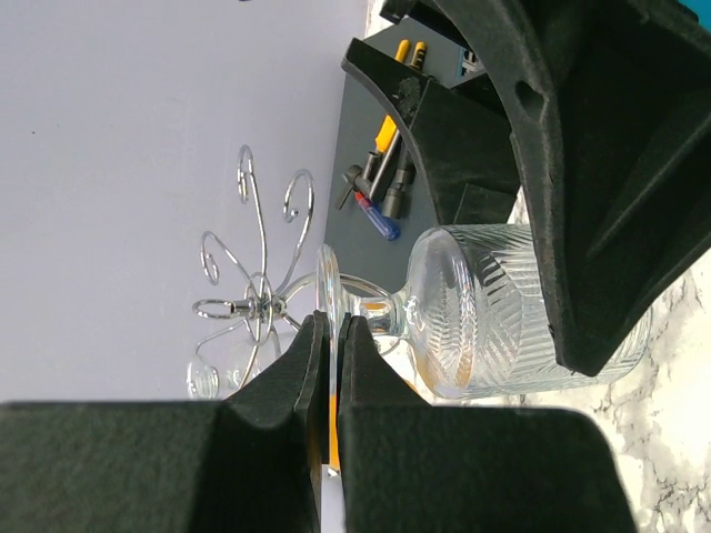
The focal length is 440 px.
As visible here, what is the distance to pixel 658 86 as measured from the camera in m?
0.101

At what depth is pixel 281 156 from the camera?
766mm

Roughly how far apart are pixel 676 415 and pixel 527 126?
398 mm

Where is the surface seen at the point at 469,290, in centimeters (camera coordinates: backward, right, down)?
(-16.4, 4.1, 0.7)

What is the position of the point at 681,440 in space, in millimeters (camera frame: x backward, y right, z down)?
(-373, 280, 146)

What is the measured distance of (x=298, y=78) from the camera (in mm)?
769

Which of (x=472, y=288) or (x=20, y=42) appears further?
(x=20, y=42)

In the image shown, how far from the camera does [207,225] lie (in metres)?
0.708

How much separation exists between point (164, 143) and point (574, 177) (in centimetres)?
68.0

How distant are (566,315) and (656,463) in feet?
1.243

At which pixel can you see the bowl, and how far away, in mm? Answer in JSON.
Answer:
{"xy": [500, 322], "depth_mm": 164}

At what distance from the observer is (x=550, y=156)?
0.101m

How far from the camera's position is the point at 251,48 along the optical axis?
72.0 centimetres

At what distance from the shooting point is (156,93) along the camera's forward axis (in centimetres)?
64.7

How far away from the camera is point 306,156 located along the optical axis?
79.0 centimetres

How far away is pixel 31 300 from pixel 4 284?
3.5cm

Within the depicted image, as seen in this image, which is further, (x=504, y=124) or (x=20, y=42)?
(x=20, y=42)

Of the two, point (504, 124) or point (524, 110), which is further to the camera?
point (504, 124)
